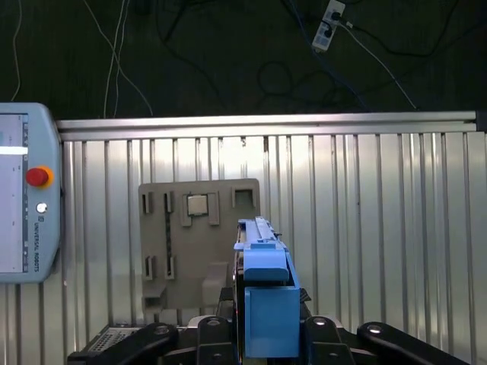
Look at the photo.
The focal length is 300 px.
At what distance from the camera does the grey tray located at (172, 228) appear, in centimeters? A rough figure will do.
Roughly 52 centimeters from the viewpoint.
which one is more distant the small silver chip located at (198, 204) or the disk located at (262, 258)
It's the small silver chip.
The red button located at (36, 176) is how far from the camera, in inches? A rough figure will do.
Looks like 19 inches.
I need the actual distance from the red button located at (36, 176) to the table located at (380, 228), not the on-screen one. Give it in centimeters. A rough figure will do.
Roughly 58 centimeters in a straight line.
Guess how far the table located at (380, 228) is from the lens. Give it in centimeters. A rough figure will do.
Depth: 54 centimeters.
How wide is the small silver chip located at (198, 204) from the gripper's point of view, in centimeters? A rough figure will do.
My estimate is 3 centimeters.
